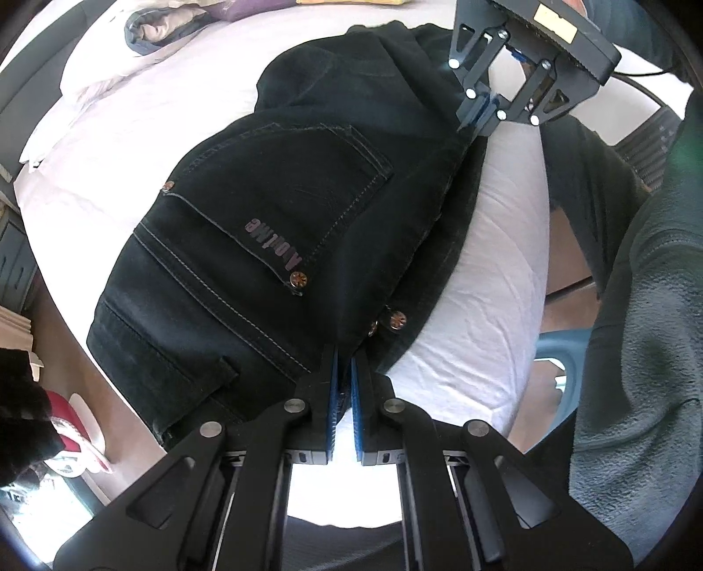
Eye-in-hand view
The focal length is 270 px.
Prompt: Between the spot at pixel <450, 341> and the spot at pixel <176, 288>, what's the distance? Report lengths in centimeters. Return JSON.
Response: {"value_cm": 16.5}

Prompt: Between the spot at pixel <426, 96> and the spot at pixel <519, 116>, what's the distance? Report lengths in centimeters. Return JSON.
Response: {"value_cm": 9.5}

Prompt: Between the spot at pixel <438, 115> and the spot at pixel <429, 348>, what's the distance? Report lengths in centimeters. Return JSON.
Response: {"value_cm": 20.0}

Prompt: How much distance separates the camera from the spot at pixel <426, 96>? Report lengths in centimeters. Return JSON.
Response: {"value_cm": 20.4}

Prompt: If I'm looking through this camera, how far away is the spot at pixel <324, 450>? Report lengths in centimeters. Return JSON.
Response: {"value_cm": 6.2}

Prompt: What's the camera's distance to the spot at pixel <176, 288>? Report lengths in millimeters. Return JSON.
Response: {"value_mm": 127}

